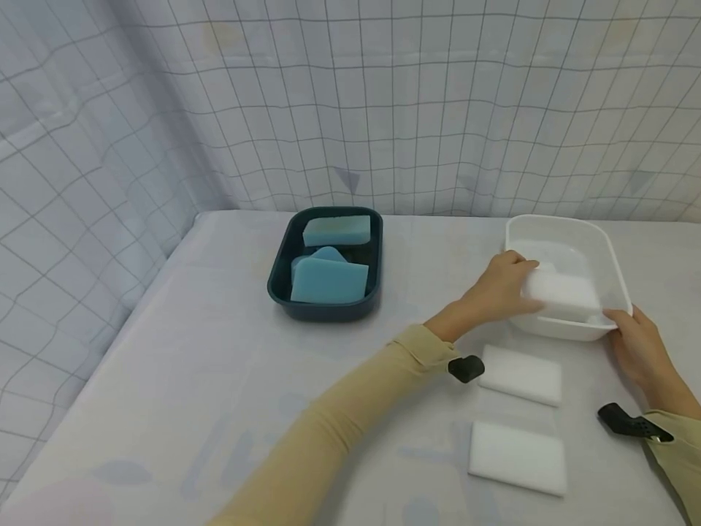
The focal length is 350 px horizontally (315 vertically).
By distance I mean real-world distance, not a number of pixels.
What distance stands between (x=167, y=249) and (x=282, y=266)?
0.861 feet

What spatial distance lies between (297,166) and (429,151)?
25.4cm

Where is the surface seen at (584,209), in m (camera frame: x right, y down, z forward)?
(0.476, -0.122, 0.667)

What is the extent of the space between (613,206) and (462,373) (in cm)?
56.2

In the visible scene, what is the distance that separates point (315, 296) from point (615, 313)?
1.313 feet

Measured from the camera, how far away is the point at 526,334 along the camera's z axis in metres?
0.49

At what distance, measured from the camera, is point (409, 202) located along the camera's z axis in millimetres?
736

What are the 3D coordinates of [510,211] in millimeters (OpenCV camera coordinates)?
(334, -119, 701)

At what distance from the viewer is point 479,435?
394 millimetres

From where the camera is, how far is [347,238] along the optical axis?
549 millimetres

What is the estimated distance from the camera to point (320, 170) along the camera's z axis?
0.69 metres

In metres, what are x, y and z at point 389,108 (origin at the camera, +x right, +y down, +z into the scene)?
(0.065, -0.287, 0.583)

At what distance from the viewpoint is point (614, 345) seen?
17.80 inches

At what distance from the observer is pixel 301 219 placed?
0.61 meters

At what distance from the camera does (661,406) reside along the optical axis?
0.36 m

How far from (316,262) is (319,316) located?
0.09m

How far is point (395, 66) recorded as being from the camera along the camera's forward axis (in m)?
0.53

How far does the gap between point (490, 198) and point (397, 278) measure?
0.950 ft
